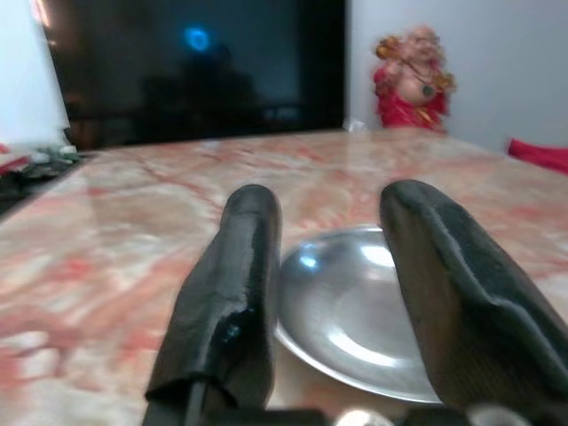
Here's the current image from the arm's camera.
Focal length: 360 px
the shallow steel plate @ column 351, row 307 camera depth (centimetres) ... 26.8
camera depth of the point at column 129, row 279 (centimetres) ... 33.1
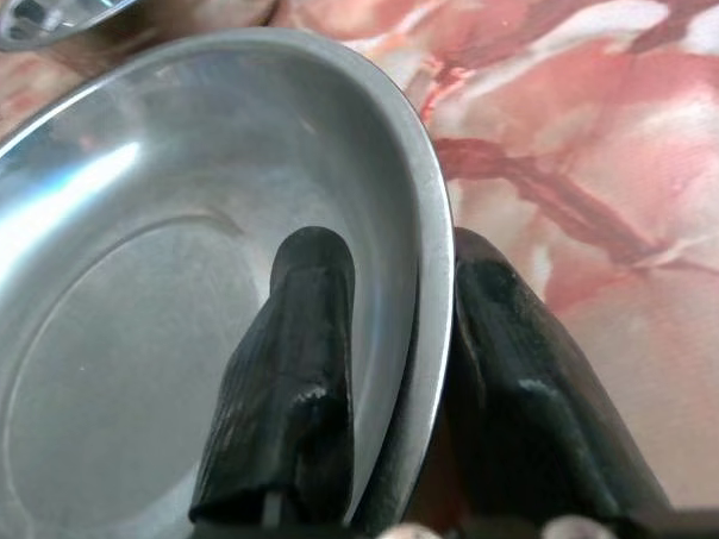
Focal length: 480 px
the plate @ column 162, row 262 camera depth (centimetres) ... 15.4
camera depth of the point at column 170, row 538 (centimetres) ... 10.7
